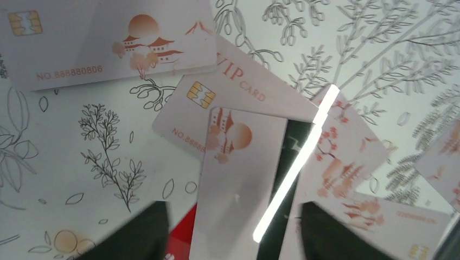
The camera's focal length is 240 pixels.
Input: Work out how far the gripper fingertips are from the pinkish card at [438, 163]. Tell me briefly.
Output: 4.8 inches away.
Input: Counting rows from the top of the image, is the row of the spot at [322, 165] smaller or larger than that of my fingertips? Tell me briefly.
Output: The row number is smaller for the spot at [322, 165].
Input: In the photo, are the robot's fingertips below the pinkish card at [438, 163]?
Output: Yes.
